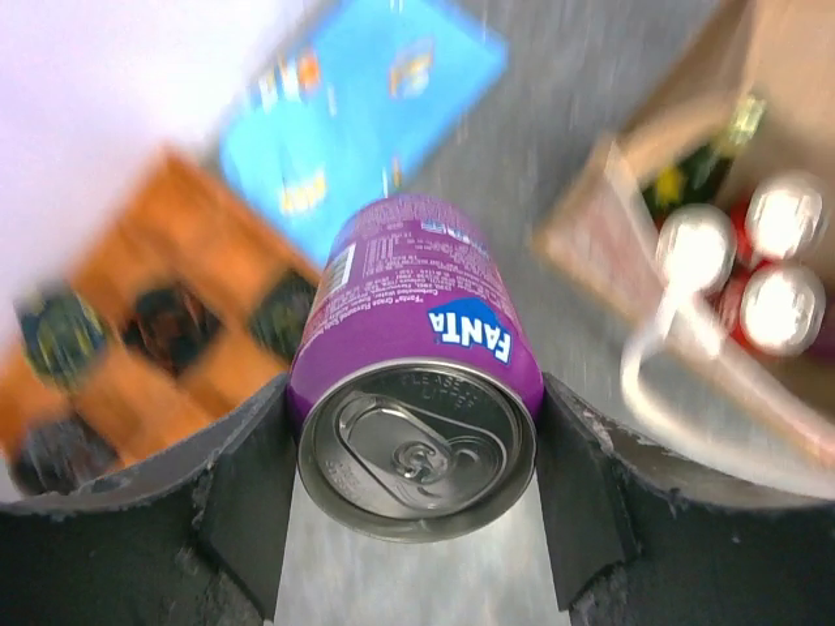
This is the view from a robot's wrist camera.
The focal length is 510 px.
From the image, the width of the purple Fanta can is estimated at 57 millimeters.
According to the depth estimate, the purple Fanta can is 100 millimeters from the camera.
